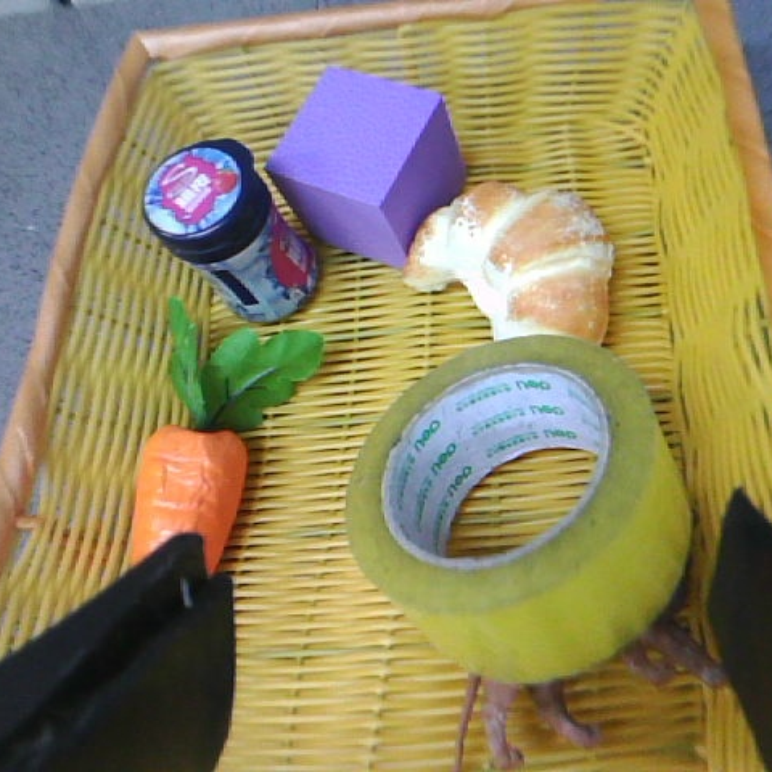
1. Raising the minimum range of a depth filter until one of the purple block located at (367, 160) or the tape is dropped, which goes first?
the tape
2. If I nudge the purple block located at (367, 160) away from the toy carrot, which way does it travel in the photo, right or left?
right
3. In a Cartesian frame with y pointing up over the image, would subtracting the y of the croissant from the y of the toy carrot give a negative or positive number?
negative
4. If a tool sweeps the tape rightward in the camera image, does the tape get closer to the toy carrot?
no
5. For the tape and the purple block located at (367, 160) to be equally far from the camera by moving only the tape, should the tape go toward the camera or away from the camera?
away from the camera
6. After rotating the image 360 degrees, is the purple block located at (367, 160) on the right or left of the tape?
left
